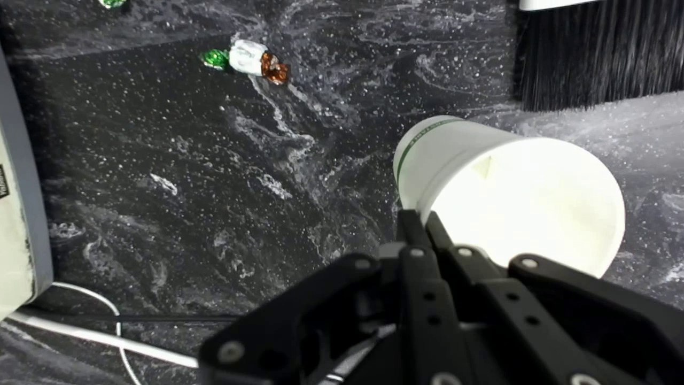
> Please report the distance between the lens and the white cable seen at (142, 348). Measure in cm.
37.7 cm
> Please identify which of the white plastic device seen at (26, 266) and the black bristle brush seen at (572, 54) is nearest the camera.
the black bristle brush
